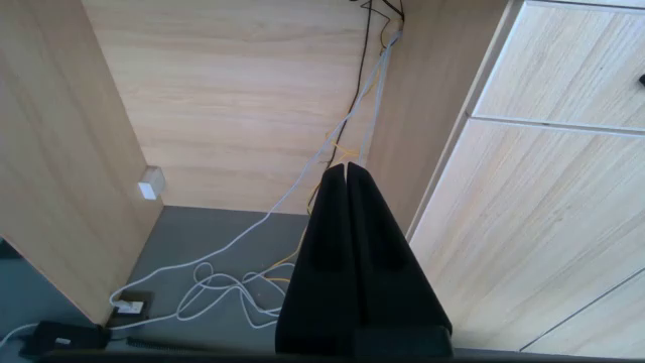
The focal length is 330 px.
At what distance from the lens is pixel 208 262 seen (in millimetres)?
1158

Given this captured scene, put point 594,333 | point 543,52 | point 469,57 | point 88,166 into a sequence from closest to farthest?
point 543,52, point 469,57, point 594,333, point 88,166

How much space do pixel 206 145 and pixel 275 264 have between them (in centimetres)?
46.4

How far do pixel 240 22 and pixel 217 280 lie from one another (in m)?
0.792

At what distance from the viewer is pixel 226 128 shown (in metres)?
1.023

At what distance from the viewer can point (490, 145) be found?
17.12 inches

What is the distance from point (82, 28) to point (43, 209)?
434 millimetres

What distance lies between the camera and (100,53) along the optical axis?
86.5 centimetres

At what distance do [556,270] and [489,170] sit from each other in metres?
0.355

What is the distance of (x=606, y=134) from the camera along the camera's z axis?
41.9 centimetres

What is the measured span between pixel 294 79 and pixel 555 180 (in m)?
0.644

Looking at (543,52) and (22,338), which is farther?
(22,338)

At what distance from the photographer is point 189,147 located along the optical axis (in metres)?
1.083

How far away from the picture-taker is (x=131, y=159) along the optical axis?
1046 millimetres

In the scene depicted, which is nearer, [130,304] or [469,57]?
[469,57]

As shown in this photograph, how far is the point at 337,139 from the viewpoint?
101.9cm

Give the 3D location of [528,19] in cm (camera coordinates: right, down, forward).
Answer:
(20.3, -16.6, 32.6)

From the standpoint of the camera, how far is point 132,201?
1.076m

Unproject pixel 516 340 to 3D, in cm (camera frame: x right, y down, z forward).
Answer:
(44.5, 34.6, 76.4)

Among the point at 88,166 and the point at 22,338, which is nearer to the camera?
the point at 88,166

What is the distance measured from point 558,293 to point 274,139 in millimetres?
829

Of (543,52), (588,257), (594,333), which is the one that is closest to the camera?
(543,52)

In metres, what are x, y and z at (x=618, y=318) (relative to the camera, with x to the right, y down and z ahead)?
(0.651, 0.283, 0.737)
